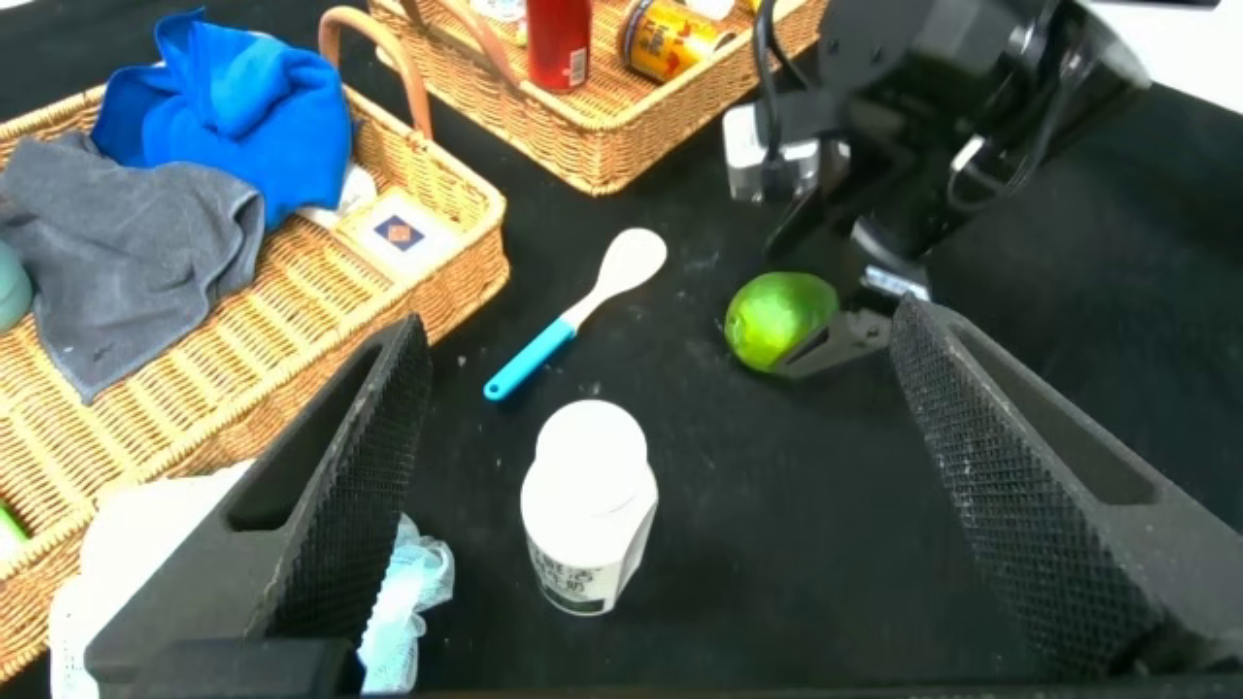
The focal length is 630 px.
Suppose the white bottle at 589,486 gets packed so it sits right over the lime. In the photo, does the white bottle at 589,486 move right or left?
=> right
Someone ordered these by distance from the lens, farthest first: the white bottle at 589,486, then the lime. Is that wrong or correct?
=> wrong
Which one, the white bottle at 589,486 or the lime, is not the leftmost of the two?
=> the lime
With depth measured from the camera, does `depth(the lime) > depth(the white bottle at 589,486)` hold?
=> yes
